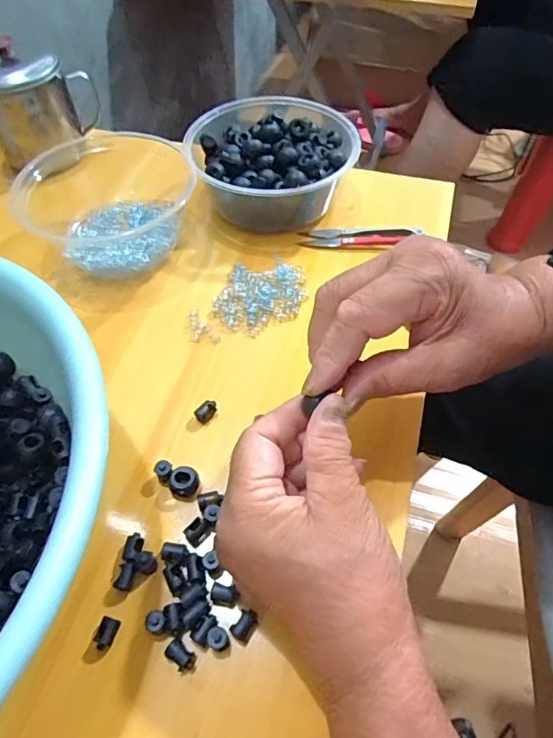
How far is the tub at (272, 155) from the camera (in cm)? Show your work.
Edge pixels: (182, 141), (361, 140)
True size across the line of sight: about 15.6 cm
Apparent size = sqrt((361 - 182)^2 + (141 - 140)^2) = 179 px
Focal length: about 500 px
Depth = focal length * true size / apparent size = 500 * 15.6 / 179 = 43.6 cm
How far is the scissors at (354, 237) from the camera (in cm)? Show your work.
Edge pixels: (300, 236), (423, 234)
True size across the line of sight: about 10.3 cm
Apparent size = sqrt((423 - 300)^2 + (236 - 234)^2) = 123 px
Depth = focal length * true size / apparent size = 500 * 10.3 / 123 = 41.9 cm
